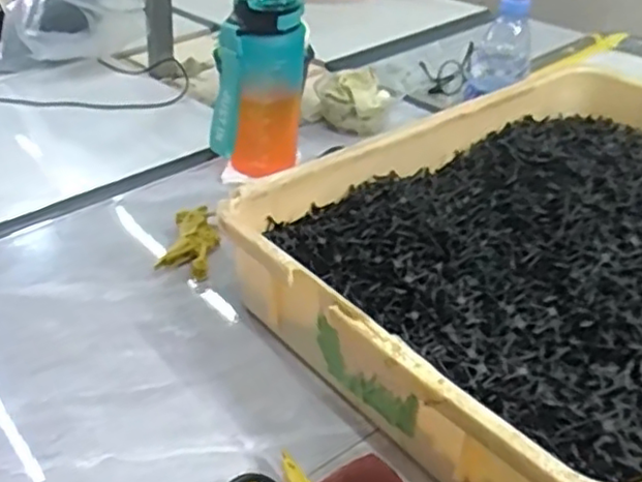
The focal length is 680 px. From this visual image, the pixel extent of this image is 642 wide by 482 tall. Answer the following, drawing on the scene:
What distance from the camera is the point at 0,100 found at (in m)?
0.93

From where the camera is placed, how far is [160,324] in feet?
1.89

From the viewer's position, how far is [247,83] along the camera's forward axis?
0.71 m

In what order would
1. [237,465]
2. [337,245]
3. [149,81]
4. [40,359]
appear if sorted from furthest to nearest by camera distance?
1. [149,81]
2. [337,245]
3. [40,359]
4. [237,465]

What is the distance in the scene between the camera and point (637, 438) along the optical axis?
456 mm

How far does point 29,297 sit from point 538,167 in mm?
486

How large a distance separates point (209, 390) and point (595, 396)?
26.4 cm

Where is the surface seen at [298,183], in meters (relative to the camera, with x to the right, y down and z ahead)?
(-0.023, -0.050, 0.604)

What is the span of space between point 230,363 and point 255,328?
46 millimetres

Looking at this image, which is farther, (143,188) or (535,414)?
(143,188)

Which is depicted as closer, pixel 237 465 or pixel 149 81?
pixel 237 465

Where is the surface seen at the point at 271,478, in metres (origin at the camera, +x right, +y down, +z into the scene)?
(-0.034, 0.156, 0.447)

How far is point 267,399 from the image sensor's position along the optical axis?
0.52 m

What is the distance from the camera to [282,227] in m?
0.60

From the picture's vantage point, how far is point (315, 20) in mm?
1175

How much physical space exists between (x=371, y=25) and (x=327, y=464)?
97.2 centimetres

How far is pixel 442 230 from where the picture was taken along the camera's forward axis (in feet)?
1.97

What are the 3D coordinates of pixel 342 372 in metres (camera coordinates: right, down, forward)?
(0.013, 0.097, 0.512)

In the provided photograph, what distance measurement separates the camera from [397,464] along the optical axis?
48.0 centimetres

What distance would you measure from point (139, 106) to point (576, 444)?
0.69 metres

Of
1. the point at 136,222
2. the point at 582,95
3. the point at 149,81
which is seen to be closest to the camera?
the point at 136,222

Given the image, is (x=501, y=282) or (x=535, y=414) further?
(x=501, y=282)

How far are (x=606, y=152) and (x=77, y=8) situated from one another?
74.6cm
